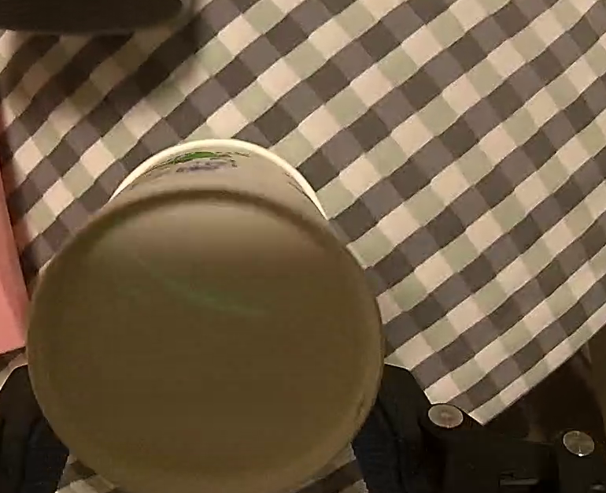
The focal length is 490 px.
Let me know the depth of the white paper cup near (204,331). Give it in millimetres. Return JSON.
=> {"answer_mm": 63}
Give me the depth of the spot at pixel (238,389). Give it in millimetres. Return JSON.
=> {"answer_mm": 65}
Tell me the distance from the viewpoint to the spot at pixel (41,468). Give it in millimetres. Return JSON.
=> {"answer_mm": 73}
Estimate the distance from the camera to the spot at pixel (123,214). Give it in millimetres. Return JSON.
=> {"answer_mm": 61}
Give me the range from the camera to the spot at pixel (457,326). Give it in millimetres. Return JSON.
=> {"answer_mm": 151}
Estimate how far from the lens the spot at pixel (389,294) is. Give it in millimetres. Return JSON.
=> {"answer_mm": 150}
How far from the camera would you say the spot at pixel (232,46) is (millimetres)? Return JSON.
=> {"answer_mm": 137}
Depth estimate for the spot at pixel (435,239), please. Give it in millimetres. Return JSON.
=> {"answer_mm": 146}
